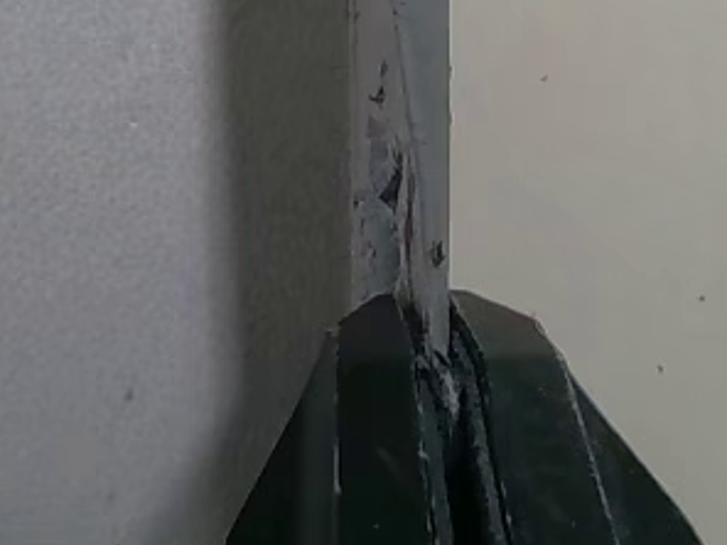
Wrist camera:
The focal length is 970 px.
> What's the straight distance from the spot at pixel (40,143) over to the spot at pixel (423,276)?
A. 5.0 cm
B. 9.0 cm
A.
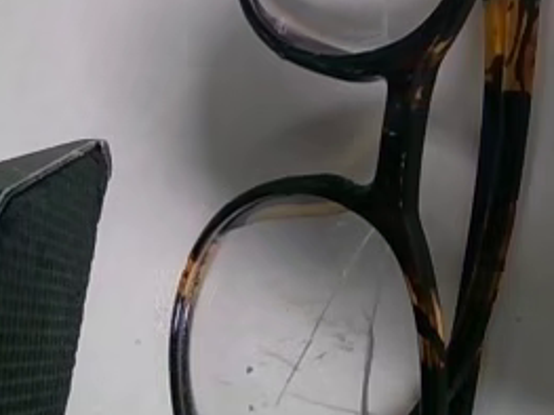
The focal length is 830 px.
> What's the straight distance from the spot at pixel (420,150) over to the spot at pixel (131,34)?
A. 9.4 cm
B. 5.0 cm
B.
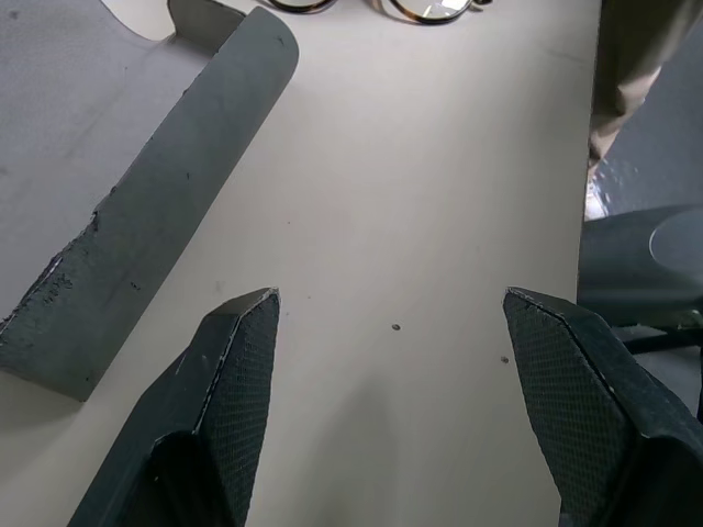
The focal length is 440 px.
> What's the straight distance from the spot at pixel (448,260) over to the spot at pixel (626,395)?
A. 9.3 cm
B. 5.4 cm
A.
